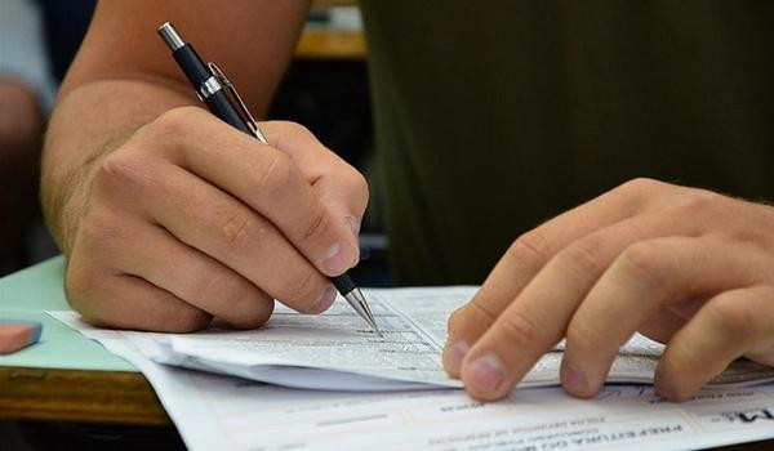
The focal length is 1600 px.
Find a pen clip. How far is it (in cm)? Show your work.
Location: (239, 102)
Opposite edges: (212, 63), (266, 143)
Apparent span = √((266 - 212)² + (143 - 63)²) = 97 px
Physical span ≈ 3.4 cm
Depth = focal length · physical span / apparent span = 1600 · 3.4 / 97 = 56.1 cm
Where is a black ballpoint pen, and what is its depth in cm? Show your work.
Location: (244, 123)
Opposite edges: (167, 22), (381, 334)
Apparent span = √((381 - 167)² + (334 - 22)²) = 378 px
Physical span ≈ 13.3 cm
Depth = focal length · physical span / apparent span = 1600 · 13.3 / 378 = 56.3 cm
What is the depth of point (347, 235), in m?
0.533
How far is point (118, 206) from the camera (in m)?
0.534
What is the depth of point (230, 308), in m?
0.532
